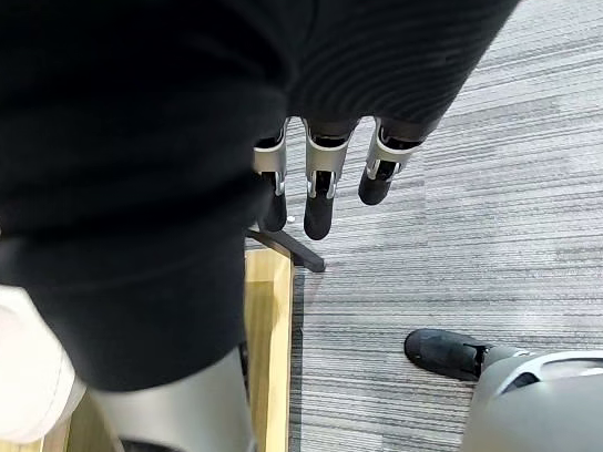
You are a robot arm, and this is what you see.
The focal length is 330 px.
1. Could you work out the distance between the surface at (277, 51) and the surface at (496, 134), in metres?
approx 0.625 m
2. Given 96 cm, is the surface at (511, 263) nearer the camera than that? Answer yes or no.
yes
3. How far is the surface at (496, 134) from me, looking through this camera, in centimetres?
57.0 cm.
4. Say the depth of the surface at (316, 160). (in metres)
Roughly 0.139 m.
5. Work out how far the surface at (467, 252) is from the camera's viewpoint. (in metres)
Looks like 0.534 m.
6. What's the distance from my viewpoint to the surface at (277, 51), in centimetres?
5.1 cm from the camera.
